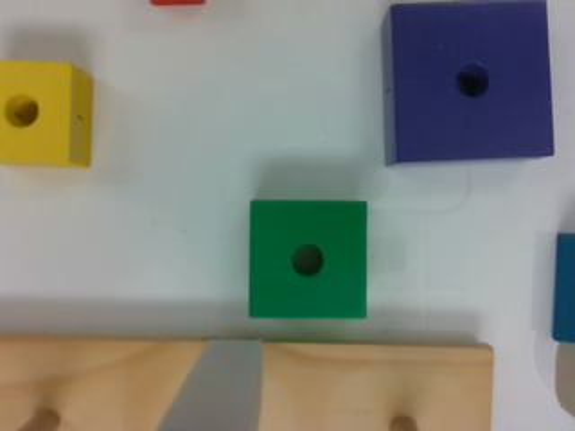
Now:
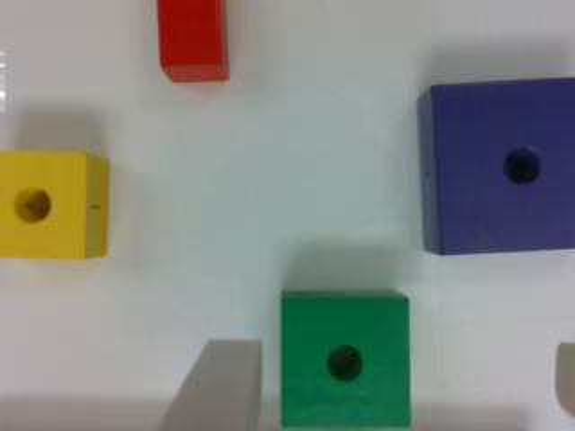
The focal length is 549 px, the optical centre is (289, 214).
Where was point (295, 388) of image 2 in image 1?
[262, 282]
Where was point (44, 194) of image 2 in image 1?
[32, 104]
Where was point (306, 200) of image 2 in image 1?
[277, 118]
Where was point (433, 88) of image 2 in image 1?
[393, 8]
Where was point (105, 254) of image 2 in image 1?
[89, 165]
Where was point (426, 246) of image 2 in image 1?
[387, 160]
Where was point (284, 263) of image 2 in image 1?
[256, 176]
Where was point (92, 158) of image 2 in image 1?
[77, 70]
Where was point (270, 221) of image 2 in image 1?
[243, 137]
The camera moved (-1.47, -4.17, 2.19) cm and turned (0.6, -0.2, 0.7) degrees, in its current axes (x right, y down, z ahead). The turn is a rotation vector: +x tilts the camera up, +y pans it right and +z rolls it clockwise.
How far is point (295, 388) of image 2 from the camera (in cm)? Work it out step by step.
In image 1: (262, 282)
Lens distortion: small
With the camera's turn undone = (262, 282) rotated by (-0.6, 0.2, -0.7) degrees = (265, 288)
Parallax in y = 288 − 388 = -100 px
Pixels from centre = 288 − 214 = 74 px
Depth = (focal length × move down − pixels from centre × move ahead) / parallax = (549 × (-4.17) − 74 × 2.19) / (-100) = (-2289.33 − 162.06) / (-100) = -2451.39 / (-100) = 24.5 cm
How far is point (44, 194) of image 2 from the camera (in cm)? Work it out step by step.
In image 1: (32, 104)
Lens distortion: small
With the camera's turn undone = (32, 104) rotated by (-0.6, 0.2, -0.7) degrees = (34, 113)
Parallax in y = 113 − 194 = -81 px
Pixels from centre = 113 − 214 = -101 px
Depth = (focal length × move down − pixels from centre × move ahead) / parallax = (549 × (-4.17) − (-101) × 2.19) / (-81) = (-2289.33 − (-221.19)) / (-81) = -2068.14 / (-81) = 25.5 cm
